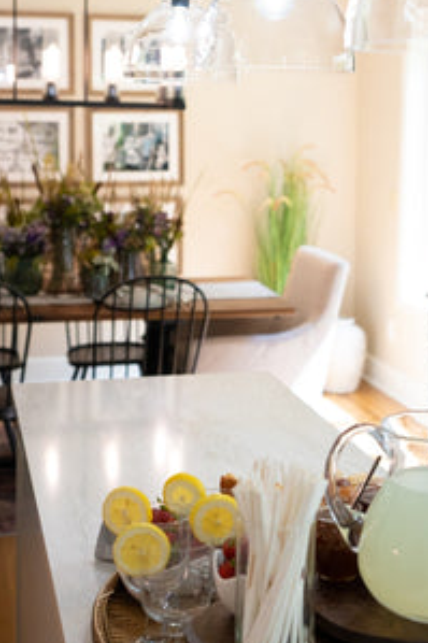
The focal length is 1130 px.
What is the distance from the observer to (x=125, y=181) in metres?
6.84

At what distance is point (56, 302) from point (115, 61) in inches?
46.8

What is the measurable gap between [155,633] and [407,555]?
1.37 ft

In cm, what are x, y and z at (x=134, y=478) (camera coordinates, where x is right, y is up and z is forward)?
(-16, -31, 231)

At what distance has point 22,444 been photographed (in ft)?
8.61

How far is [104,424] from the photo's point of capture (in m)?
2.70

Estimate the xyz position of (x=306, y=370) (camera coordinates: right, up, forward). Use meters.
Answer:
(0.42, -0.22, 5.13)

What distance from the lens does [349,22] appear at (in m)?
1.15

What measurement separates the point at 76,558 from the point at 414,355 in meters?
4.62

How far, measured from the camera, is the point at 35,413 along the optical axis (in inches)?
110

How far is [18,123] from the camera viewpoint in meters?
6.64

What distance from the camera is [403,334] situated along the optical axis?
256 inches

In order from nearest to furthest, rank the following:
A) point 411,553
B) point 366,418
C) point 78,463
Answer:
point 411,553
point 78,463
point 366,418

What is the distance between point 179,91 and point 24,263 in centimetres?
179

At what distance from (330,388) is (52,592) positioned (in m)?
4.94

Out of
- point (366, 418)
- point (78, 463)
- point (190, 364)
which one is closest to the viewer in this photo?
point (78, 463)

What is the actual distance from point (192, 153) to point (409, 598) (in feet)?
18.8

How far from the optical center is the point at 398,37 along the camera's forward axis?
1088 mm

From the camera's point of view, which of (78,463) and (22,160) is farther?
(22,160)

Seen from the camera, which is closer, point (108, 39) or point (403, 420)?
point (403, 420)

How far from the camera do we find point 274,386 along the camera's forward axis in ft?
10.2

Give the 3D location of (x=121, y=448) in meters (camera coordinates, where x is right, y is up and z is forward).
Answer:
(-0.20, -0.27, 2.52)
